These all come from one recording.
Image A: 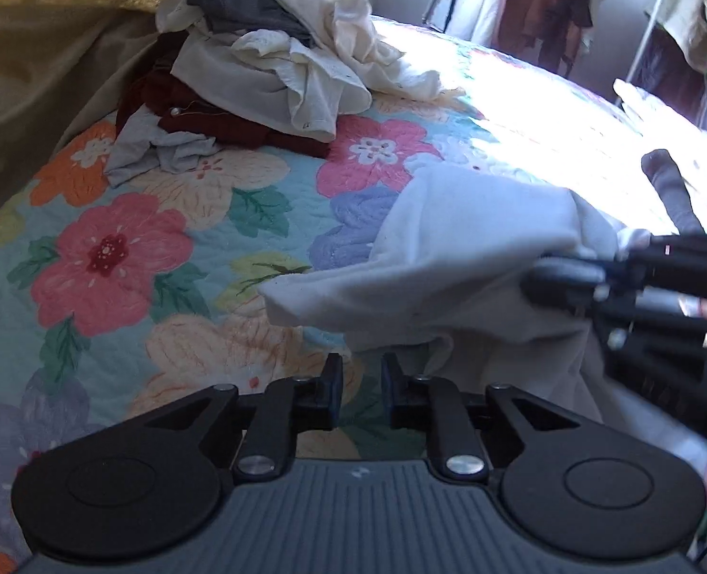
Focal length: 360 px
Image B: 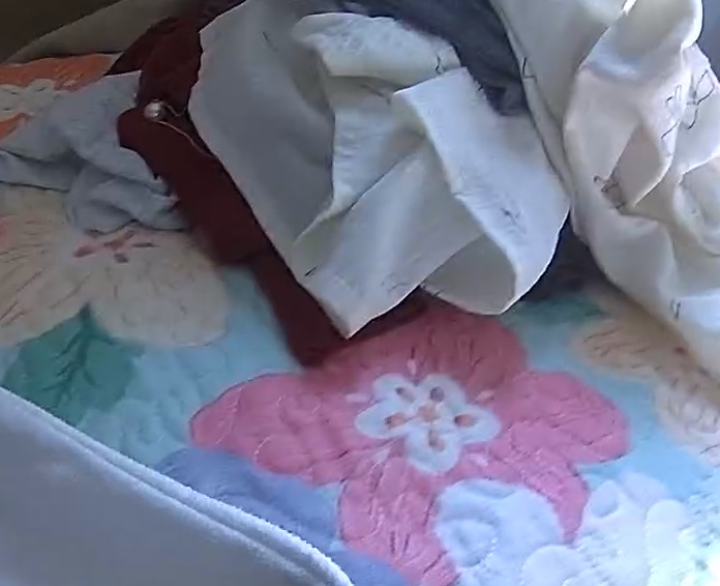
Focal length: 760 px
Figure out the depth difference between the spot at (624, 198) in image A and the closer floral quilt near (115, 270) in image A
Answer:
17.5 cm
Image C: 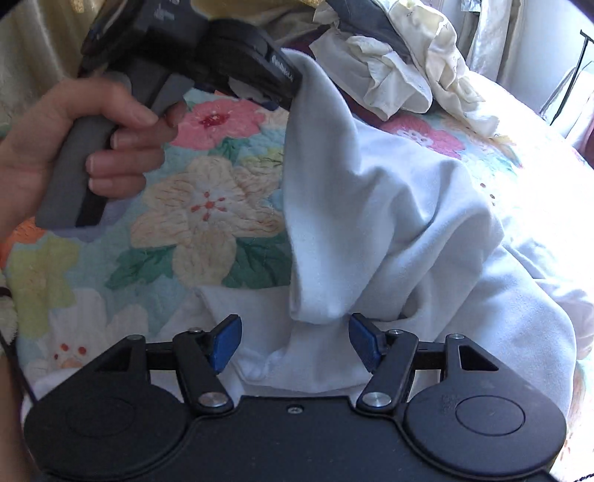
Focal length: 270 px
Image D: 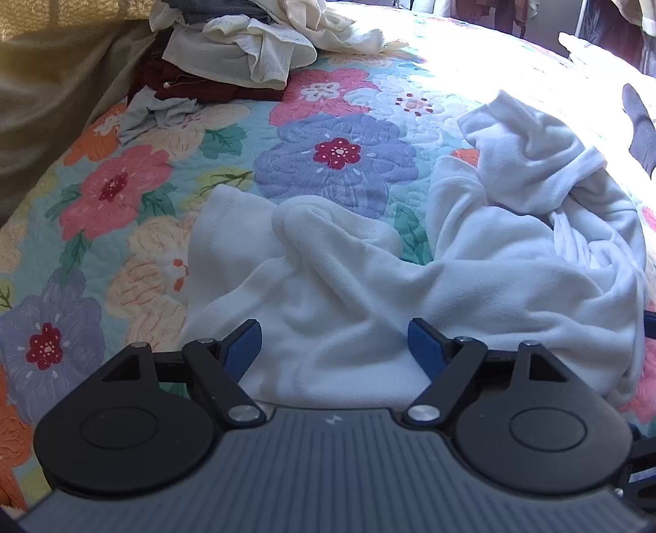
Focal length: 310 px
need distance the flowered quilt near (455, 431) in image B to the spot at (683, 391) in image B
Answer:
13.8 cm
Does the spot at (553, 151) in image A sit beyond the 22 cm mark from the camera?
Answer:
yes
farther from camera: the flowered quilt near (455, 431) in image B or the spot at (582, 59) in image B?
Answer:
the spot at (582, 59) in image B
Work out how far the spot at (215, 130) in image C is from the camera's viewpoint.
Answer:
34.8 cm
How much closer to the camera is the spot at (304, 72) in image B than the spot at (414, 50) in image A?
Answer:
30.5 cm
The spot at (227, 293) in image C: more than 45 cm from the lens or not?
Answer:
no
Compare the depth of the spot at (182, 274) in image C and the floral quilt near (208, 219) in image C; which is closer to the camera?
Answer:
the spot at (182, 274) in image C
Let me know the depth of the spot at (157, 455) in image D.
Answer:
4.3 cm
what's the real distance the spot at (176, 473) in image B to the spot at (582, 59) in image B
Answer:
28.9 cm
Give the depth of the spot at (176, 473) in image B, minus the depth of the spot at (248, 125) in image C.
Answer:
-7.7 cm
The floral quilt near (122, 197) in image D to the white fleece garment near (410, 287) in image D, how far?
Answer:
31.0 cm
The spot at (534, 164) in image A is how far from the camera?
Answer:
42.1 cm
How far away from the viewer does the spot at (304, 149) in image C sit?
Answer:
16.1 cm
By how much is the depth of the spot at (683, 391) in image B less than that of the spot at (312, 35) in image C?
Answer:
9.7 cm
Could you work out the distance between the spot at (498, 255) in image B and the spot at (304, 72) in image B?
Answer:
13.3 cm
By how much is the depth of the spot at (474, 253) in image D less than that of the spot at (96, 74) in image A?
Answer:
18.9 cm
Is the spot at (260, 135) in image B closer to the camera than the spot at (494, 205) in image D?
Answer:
no
